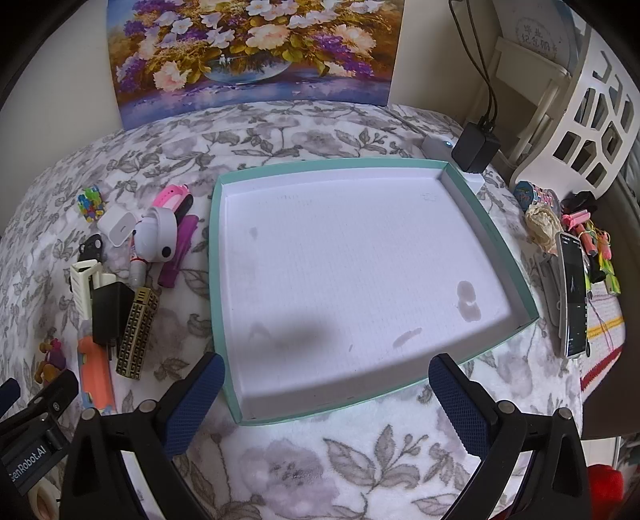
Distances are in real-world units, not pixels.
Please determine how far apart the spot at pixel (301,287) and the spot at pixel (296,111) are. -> About 13.5 in
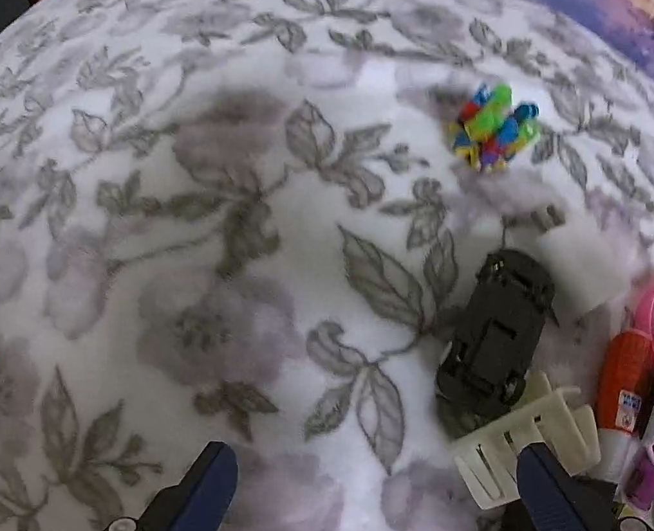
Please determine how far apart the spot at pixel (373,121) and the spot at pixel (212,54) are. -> About 5.1 in
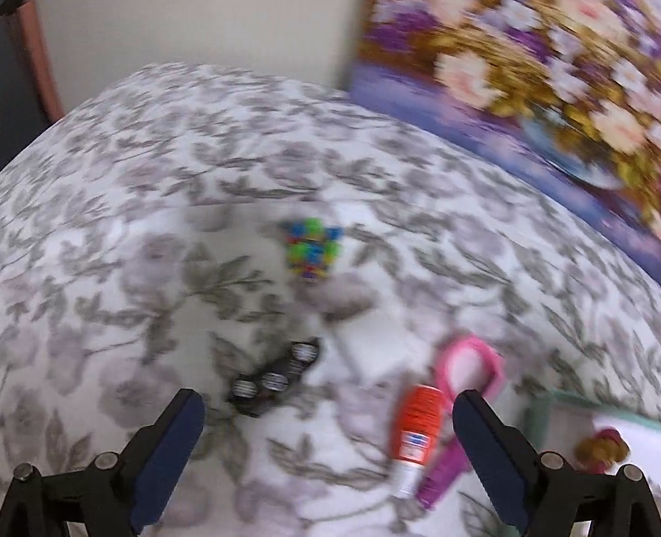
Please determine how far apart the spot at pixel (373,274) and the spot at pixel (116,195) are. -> About 11.5 in
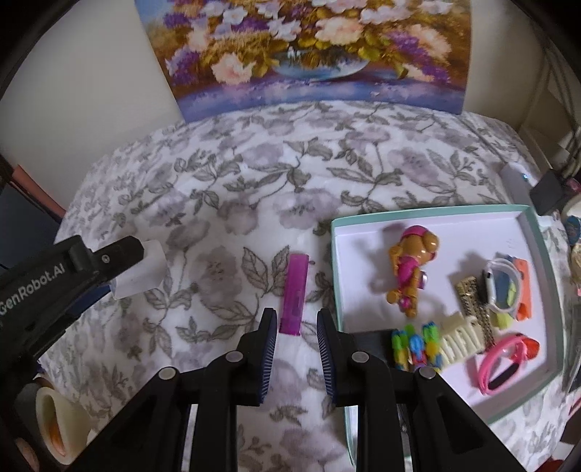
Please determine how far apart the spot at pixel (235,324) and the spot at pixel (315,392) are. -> About 4.1 in
